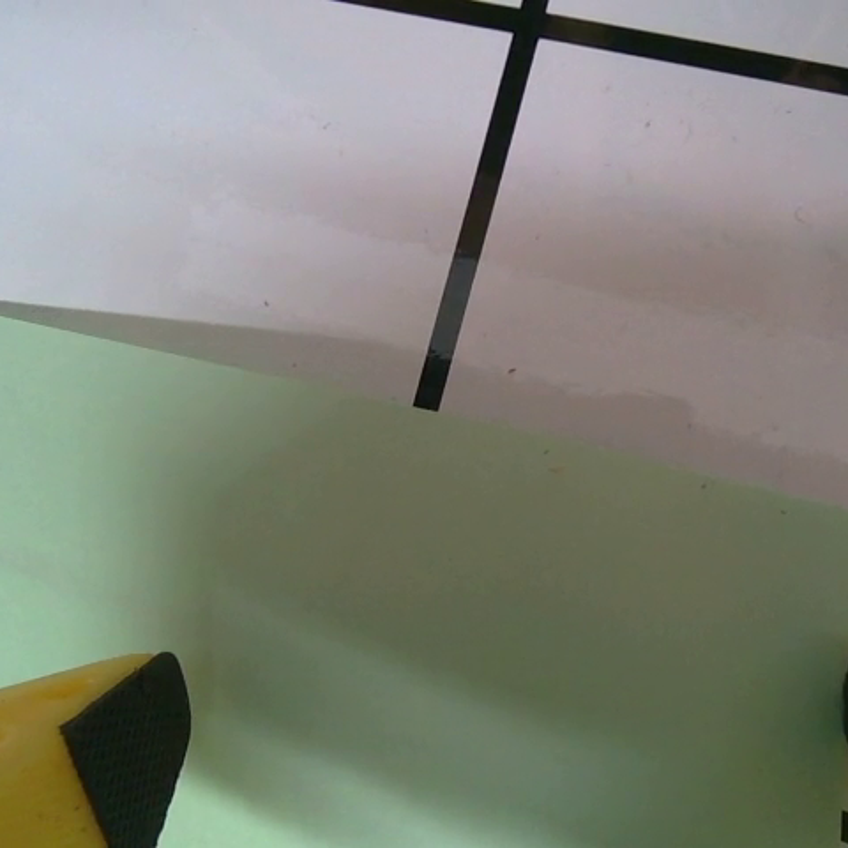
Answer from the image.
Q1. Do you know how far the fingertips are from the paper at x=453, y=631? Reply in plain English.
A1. The paper at x=453, y=631 is located 0.5 inches from the end effector's fingertips.

